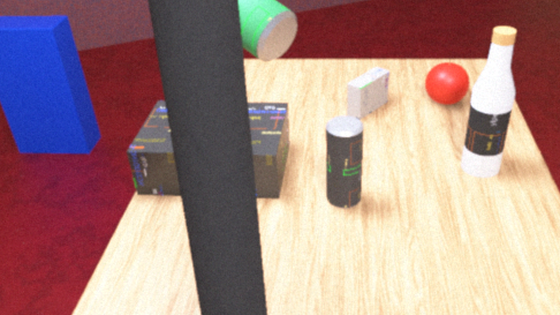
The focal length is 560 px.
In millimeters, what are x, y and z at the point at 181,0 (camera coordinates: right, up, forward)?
(-41, 65, 235)

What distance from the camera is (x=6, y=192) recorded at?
2103 mm

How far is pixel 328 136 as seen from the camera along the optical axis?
0.781 metres

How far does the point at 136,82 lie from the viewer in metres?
2.818

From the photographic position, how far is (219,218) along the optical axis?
284 mm

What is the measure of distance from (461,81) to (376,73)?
0.157 metres

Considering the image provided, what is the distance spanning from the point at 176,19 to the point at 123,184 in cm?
194.7

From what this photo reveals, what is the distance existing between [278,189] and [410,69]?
51.9 cm

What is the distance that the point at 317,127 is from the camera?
1.040 meters

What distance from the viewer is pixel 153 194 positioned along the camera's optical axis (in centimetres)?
89.3

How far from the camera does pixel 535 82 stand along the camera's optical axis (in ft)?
8.520

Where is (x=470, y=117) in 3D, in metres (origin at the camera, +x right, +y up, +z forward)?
(0.291, 0.061, 0.855)

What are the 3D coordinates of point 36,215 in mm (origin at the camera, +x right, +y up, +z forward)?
(-849, -201, 1978)

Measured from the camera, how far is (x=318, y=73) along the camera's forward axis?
122.9cm

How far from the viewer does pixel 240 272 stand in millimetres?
302
